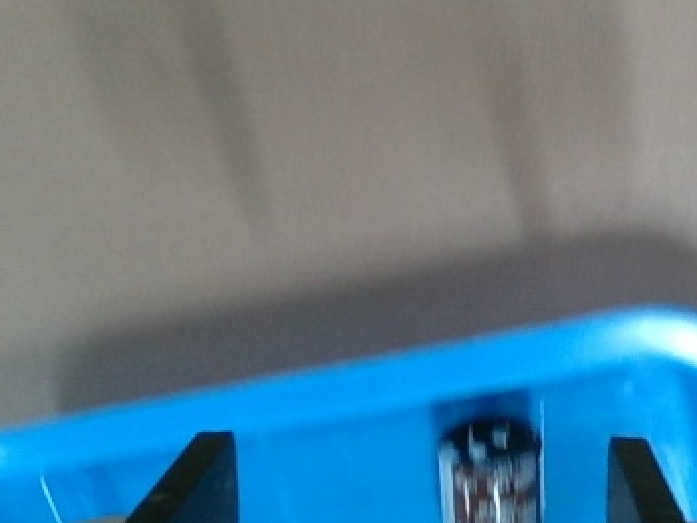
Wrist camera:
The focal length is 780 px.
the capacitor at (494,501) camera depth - 8.6 inches
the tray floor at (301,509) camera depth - 10.6 inches
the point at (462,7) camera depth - 8.1 inches
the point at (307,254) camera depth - 9.5 inches
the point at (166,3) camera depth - 8.9 inches
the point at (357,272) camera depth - 9.4 inches
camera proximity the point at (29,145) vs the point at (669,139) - the point at (669,139)
